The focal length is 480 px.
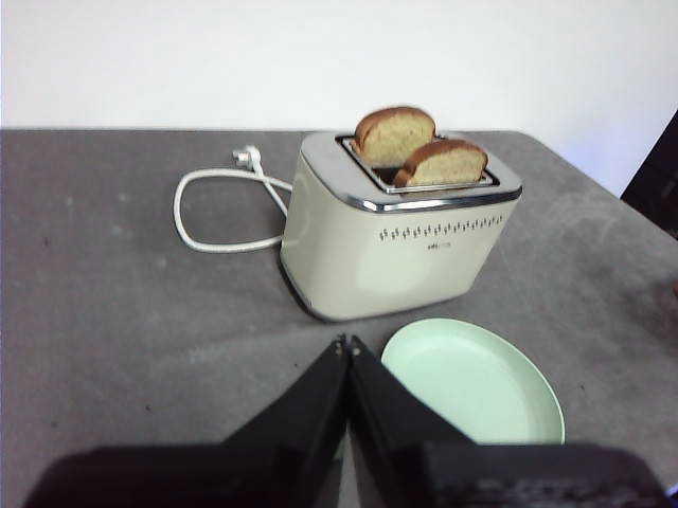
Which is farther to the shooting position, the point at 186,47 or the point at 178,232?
the point at 186,47

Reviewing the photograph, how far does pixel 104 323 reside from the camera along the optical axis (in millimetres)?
492

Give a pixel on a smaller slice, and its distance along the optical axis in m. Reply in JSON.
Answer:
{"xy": [393, 134], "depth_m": 0.529}

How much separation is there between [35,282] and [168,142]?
355mm

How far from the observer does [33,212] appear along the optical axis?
59.3 cm

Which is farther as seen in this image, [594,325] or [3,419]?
[594,325]

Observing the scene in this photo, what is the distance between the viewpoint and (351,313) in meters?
0.548

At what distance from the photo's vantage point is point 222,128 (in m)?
0.874

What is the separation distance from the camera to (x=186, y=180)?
701mm

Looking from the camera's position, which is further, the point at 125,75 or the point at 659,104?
the point at 659,104

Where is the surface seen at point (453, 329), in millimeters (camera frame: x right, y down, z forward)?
(127, 89, 569)

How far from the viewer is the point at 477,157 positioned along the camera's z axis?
0.496 m

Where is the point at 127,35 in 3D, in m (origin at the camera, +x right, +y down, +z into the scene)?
(-0.320, -0.322, 0.707)

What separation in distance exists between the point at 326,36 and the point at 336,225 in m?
0.515

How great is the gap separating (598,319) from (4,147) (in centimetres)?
87.6

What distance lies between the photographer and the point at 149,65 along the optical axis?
0.748 m

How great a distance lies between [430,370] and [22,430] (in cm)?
38.4

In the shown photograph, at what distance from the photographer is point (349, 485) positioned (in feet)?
1.372
